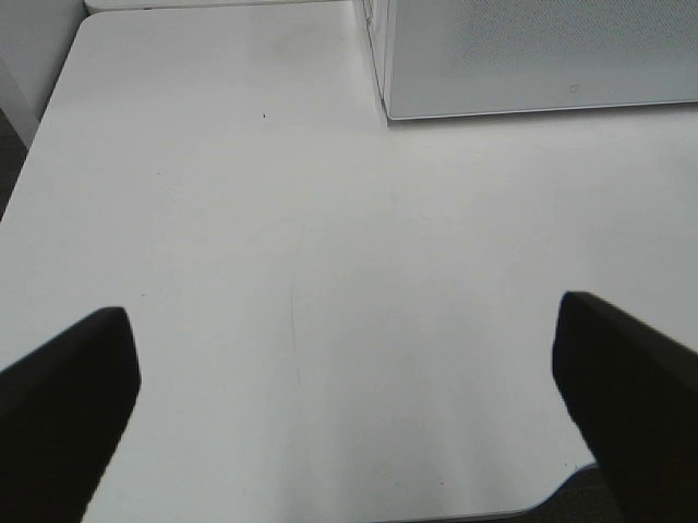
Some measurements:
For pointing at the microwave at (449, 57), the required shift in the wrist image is up.
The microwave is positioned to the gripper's right.
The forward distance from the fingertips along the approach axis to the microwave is 40 cm.
